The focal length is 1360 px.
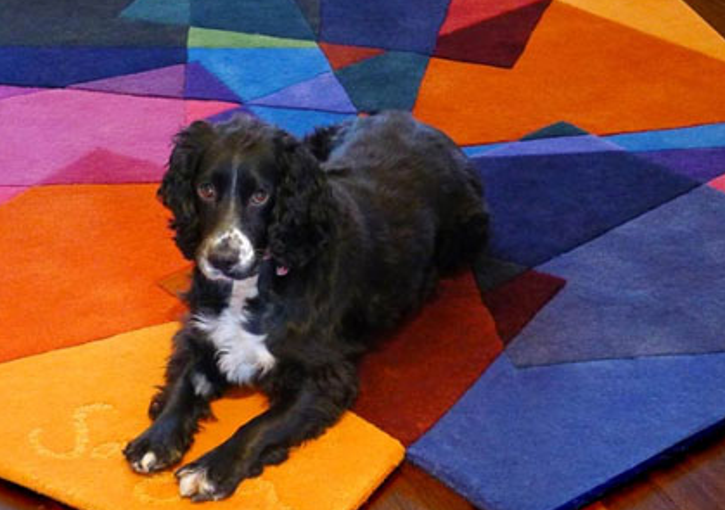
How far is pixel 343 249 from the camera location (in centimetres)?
278

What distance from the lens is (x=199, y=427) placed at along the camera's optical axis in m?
2.71

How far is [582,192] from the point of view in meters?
3.53

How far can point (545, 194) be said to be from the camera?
3521 millimetres

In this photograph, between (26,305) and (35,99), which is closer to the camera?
(26,305)

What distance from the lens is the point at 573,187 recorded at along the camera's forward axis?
3.56 meters

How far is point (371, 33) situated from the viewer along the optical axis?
4.36 meters

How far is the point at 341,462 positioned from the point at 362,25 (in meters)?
2.12

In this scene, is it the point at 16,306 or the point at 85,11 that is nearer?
the point at 16,306

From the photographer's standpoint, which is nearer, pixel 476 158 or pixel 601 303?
pixel 601 303

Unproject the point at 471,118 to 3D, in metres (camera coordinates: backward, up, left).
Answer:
(-3.89, 0.39, -0.31)

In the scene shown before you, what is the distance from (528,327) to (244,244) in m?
0.79

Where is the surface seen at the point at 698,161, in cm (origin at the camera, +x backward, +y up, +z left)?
(-369, 25, -91)

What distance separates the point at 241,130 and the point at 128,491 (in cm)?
72

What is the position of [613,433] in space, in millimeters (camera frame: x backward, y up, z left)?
(-2715, -354, -499)

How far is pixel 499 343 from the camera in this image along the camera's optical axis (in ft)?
9.77

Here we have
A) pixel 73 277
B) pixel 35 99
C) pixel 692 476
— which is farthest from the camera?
pixel 35 99

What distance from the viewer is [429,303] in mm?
3100

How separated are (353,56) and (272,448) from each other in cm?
189

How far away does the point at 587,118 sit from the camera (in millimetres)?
3917

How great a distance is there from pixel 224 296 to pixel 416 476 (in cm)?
52

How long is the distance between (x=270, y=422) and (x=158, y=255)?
2.49ft

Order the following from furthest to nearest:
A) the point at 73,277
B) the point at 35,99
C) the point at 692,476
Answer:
the point at 35,99
the point at 73,277
the point at 692,476
